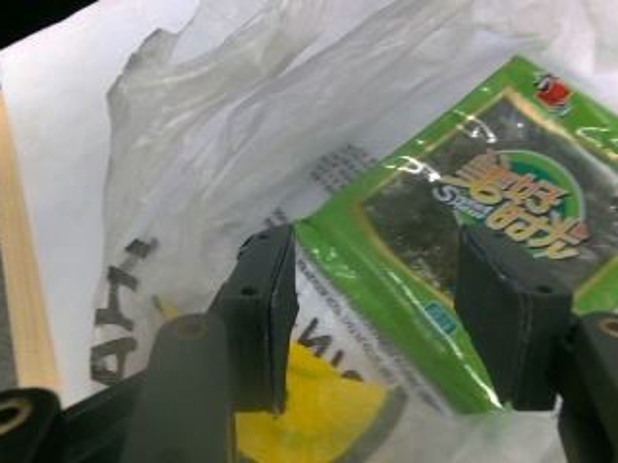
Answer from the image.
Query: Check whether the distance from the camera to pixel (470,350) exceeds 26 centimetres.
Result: no
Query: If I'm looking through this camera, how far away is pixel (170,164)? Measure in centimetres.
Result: I'd estimate 24.4 centimetres.
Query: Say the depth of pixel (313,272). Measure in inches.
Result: Estimated at 7.4 inches.
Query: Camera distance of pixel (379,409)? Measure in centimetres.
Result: Its depth is about 14.9 centimetres.
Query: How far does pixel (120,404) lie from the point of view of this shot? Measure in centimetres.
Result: That's 6.5 centimetres.
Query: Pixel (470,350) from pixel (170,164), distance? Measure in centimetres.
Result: 18.6 centimetres
